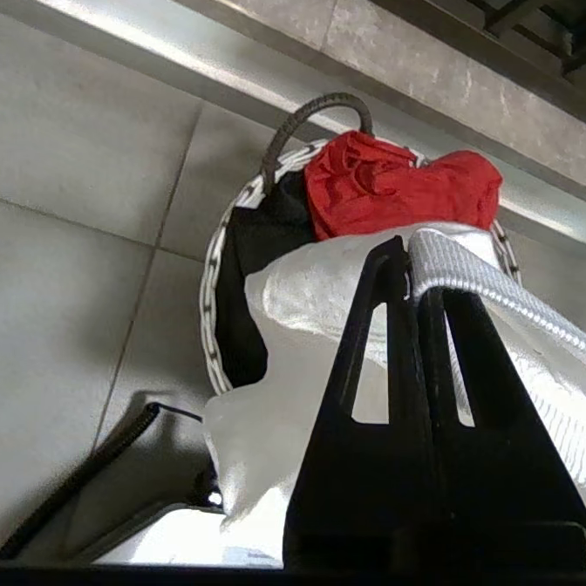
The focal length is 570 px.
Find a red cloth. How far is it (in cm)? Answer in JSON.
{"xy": [376, 194], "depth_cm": 57.8}
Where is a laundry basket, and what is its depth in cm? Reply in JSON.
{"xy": [282, 164], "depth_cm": 57.8}
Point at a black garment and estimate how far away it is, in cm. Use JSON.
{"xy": [267, 229], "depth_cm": 54.8}
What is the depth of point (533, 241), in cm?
117.3
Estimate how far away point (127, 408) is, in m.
0.79
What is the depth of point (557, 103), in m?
0.81
